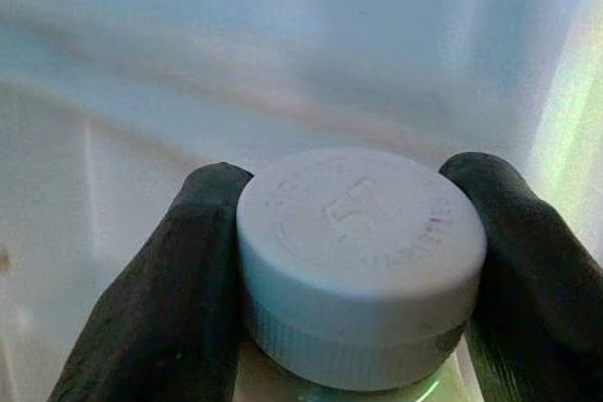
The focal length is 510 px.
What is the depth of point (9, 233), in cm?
34.8
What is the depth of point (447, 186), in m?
0.08
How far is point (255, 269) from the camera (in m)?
0.07
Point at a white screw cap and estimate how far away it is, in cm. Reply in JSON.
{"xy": [363, 244], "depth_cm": 6.9}
